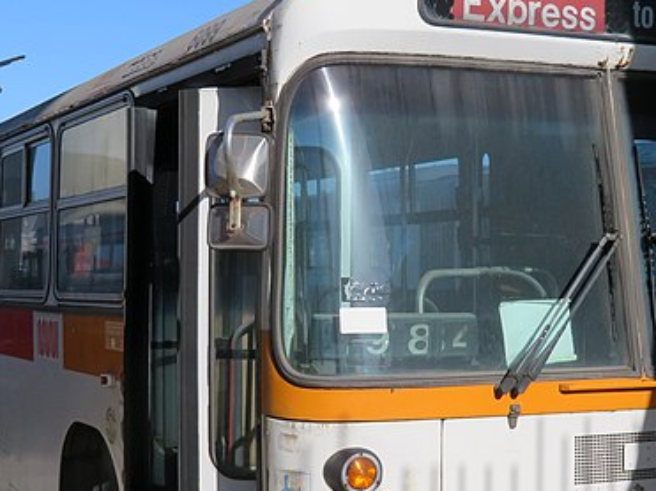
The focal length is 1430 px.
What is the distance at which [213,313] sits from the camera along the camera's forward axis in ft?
18.0

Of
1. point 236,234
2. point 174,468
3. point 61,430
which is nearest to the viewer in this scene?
point 236,234

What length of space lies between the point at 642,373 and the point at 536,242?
0.65 meters

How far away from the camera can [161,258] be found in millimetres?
6486

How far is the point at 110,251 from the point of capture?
22.6 feet

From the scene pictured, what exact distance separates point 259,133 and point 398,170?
0.52 meters

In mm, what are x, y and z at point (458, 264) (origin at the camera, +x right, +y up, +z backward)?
(481, -69, -5254)

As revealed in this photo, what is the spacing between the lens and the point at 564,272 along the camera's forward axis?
538 centimetres

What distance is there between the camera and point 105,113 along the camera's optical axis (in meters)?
7.18

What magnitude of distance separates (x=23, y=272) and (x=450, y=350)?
409cm

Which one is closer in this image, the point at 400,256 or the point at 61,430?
the point at 400,256

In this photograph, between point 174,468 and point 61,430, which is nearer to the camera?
point 174,468

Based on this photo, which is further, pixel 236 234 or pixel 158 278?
pixel 158 278

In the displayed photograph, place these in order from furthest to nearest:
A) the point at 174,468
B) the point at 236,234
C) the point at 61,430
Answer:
the point at 61,430 > the point at 174,468 > the point at 236,234

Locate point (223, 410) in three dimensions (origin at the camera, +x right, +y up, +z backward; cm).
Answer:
(-40, -64, -549)

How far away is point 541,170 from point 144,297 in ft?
6.73

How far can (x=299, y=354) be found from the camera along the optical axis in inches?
201

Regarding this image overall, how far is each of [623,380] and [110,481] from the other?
272 cm

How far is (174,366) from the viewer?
6.44 metres

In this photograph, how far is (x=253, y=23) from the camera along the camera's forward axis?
17.8 ft

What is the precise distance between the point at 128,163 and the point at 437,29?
1.92 m

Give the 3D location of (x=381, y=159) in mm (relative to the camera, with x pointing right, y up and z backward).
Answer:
(191, 309, -5167)

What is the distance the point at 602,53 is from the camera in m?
5.58
